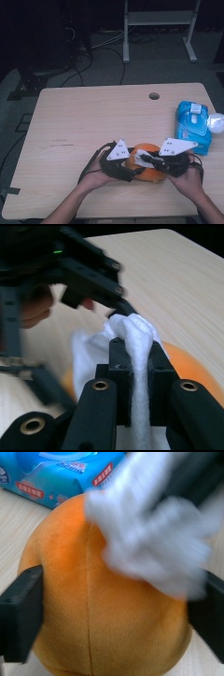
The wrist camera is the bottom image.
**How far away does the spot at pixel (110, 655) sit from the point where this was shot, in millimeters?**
78mm

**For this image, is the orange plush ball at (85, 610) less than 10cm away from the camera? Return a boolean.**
True

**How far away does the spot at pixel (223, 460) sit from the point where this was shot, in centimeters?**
7.6cm

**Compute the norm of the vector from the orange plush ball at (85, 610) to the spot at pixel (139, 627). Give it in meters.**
0.022m

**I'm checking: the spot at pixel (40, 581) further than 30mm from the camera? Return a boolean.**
True

